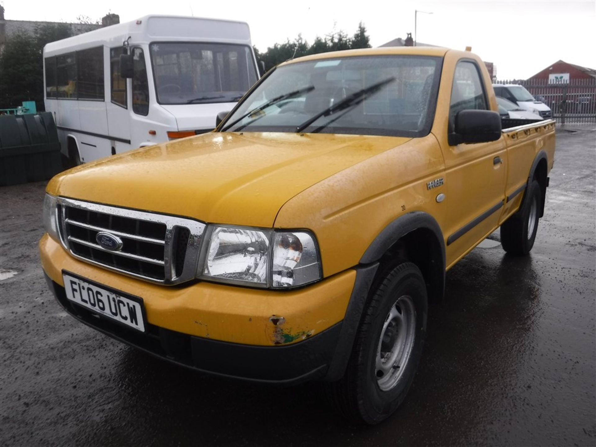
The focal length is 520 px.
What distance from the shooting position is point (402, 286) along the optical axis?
2.47 m

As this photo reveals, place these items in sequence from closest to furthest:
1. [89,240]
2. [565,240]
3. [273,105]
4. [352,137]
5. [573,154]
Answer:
[89,240]
[352,137]
[273,105]
[565,240]
[573,154]

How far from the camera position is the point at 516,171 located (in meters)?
4.32

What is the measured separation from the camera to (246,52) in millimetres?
8922

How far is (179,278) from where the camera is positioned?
82.9 inches

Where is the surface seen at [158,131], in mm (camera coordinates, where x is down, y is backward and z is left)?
(-1348, -7605, 2032)

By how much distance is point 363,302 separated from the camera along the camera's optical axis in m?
2.16

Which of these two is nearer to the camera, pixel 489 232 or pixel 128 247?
pixel 128 247

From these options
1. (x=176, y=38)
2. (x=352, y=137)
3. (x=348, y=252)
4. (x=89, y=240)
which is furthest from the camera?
(x=176, y=38)

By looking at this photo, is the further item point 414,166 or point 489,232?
point 489,232

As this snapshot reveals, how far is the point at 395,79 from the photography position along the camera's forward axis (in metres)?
3.24

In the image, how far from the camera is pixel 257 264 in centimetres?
200

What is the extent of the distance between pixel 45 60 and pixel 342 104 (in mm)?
11256

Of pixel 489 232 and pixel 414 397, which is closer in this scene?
pixel 414 397

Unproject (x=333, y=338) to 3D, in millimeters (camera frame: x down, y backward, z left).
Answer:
(453, -2051, -141)

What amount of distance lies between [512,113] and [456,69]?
1368 cm

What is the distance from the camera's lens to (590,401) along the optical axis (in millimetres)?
2746

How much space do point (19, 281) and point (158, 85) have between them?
406cm

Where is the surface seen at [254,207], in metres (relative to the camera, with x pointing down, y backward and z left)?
(-0.06, -2.01, 0.17)

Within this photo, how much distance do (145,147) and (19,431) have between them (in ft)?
5.78

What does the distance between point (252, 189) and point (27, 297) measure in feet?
10.2

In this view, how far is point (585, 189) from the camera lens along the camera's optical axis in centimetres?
861

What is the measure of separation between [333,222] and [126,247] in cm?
94
